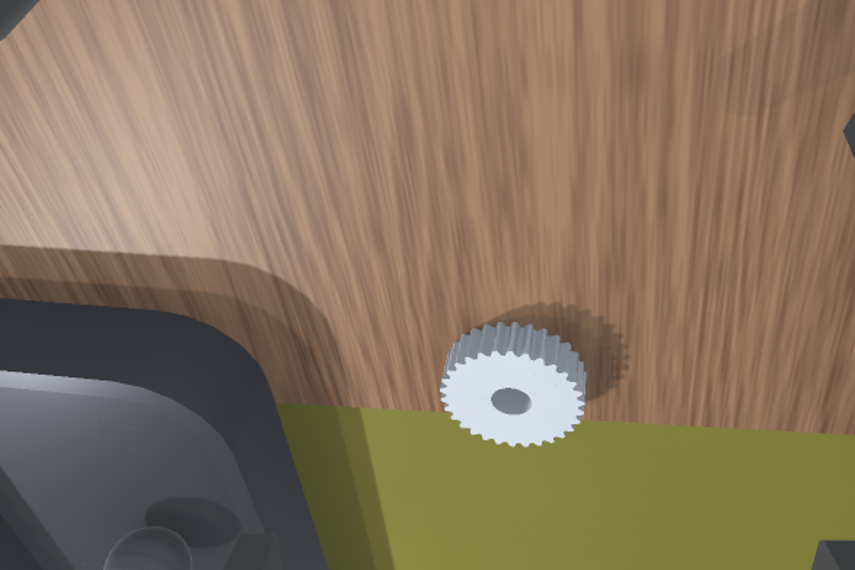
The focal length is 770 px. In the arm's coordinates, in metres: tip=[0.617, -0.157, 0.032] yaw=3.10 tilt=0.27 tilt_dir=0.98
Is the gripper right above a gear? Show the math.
Gear: at (520, 369)
Spot straight below the gripper: (573, 244)
Offset right in the picture ≈ -0.011 m
Offset up in the picture ≈ -0.038 m
Picture right, in the arm's axes = (cos(yaw), sin(yaw)) = (cos(3.10), sin(3.10)) = (-0.999, 0.042)
Picture up, in the arm's axes = (-sin(yaw), cos(yaw)) = (-0.042, -0.999)
Move = offset right * picture right + offset up * picture up = -0.011 * (-0.999, 0.042) + (-0.038) * (-0.042, -0.999) = (0.013, 0.037) m
Goal = tip + move = (0.617, -0.157) + (0.013, 0.037) = (0.630, -0.120) m
Length of the move = sqrt(0.013^2 + 0.037^2) = 0.039 m
Lined up (within 0.02 m)? 0.039 >= 0.02, so no
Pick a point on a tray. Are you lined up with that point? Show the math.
Tray: at (139, 454)
Spot straight below the gripper: (573, 244)
Offset right in the picture ≈ -0.156 m
Offset up in the picture ≈ -0.119 m
Picture right, in the arm's axes = (cos(yaw), sin(yaw)) = (cos(3.10), sin(3.10)) = (-0.999, 0.042)
Picture up, in the arm's axes = (-sin(yaw), cos(yaw)) = (-0.042, -0.999)
Move = offset right * picture right + offset up * picture up = -0.156 * (-0.999, 0.042) + (-0.119) * (-0.042, -0.999) = (0.161, 0.112) m
Goal = tip + move = (0.617, -0.157) + (0.161, 0.112) = (0.778, -0.045) m
Length of the move = sqrt(0.161^2 + 0.112^2) = 0.196 m
Lined up (within 0.02 m)? 0.196 >= 0.02, so no
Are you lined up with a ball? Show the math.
Ball: at (147, 569)
Spot straight below the gripper: (573, 244)
Offset right in the picture ≈ -0.153 m
Offset up in the picture ≈ -0.161 m
Picture right, in the arm's axes = (cos(yaw), sin(yaw)) = (cos(3.10), sin(3.10)) = (-0.999, 0.042)
Picture up, in the arm's axes = (-sin(yaw), cos(yaw)) = (-0.042, -0.999)
Move = offset right * picture right + offset up * picture up = -0.153 * (-0.999, 0.042) + (-0.161) * (-0.042, -0.999) = (0.160, 0.154) m
Goal = tip + move = (0.617, -0.157) + (0.160, 0.154) = (0.777, -0.003) m
Length of the move = sqrt(0.160^2 + 0.154^2) = 0.222 m
Lined up (within 0.02 m)? 0.222 >= 0.02, so no
